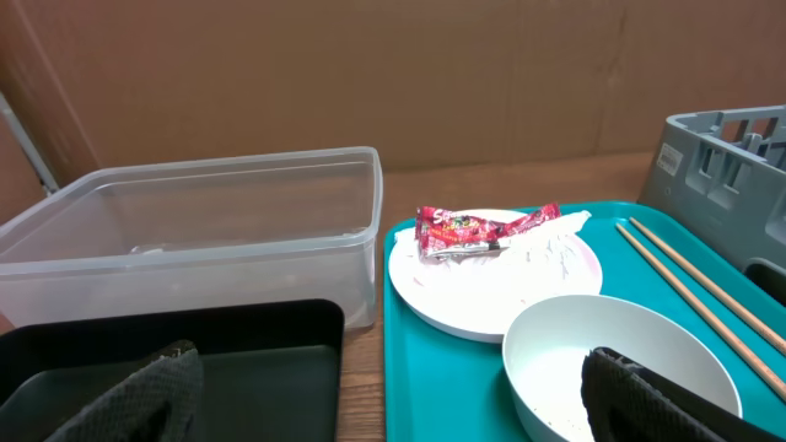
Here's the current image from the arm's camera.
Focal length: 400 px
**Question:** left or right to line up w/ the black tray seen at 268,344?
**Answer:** left

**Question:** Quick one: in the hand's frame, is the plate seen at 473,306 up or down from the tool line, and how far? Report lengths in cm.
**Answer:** down 13.1 centimetres

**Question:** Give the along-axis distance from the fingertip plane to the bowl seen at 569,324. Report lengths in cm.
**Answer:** 14.6 centimetres

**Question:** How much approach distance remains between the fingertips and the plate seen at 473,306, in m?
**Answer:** 0.190 metres

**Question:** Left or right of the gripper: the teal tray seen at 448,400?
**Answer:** right

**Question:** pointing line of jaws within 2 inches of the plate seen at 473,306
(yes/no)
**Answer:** no

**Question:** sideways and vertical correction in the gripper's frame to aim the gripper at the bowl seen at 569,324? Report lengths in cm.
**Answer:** right 12.2 centimetres, then down 11.3 centimetres

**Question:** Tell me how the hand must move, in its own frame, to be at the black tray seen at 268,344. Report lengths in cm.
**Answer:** left 9.9 centimetres, then down 15.3 centimetres, then forward 16.9 centimetres

